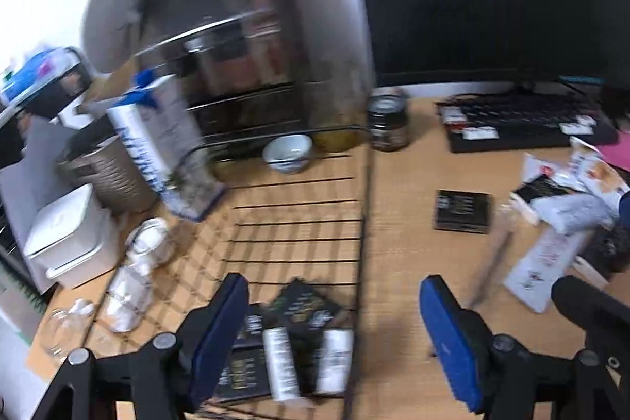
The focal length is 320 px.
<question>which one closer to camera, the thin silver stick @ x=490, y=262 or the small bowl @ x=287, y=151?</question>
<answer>The thin silver stick, I think.</answer>
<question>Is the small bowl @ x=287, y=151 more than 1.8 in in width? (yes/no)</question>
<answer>Yes</answer>
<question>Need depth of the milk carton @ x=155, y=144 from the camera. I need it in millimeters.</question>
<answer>It's about 335 mm away.</answer>
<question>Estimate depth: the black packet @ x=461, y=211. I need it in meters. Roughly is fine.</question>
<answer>The camera is 0.32 m from the black packet @ x=461, y=211.</answer>
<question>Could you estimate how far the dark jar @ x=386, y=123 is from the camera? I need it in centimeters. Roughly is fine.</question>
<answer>I'd estimate 42 cm.</answer>
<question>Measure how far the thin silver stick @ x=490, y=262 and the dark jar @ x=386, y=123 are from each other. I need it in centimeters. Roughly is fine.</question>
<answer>I get 23 cm.</answer>
